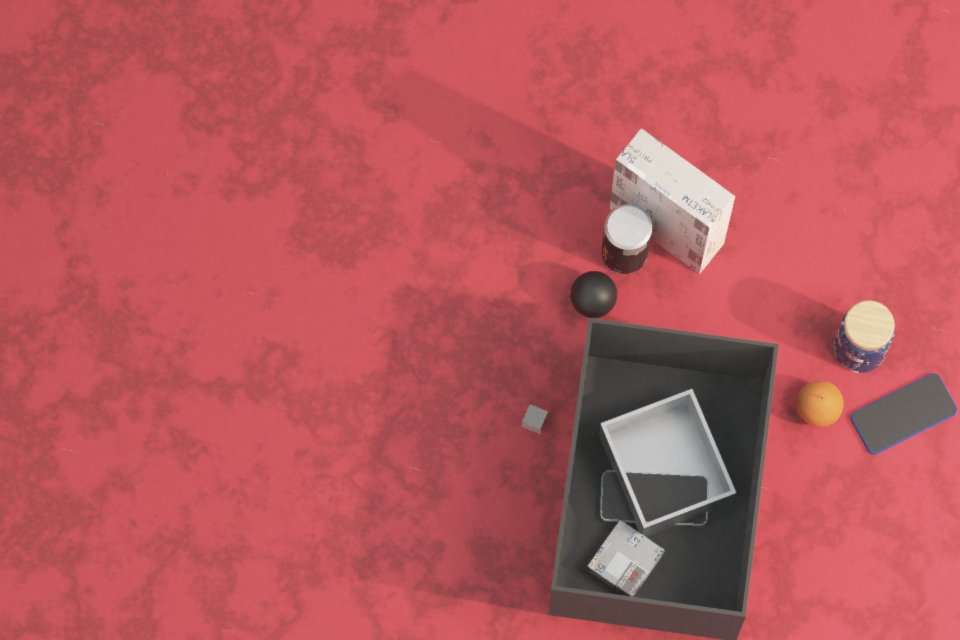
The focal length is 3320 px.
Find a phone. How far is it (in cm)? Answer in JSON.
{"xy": [904, 413], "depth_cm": 463.4}
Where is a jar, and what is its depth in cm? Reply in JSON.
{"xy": [864, 336], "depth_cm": 454.6}
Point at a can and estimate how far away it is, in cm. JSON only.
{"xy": [626, 239], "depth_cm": 458.7}
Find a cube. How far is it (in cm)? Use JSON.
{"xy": [534, 419], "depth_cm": 461.1}
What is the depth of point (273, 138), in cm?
475.8
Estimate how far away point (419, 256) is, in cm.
470.8
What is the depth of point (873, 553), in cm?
458.6
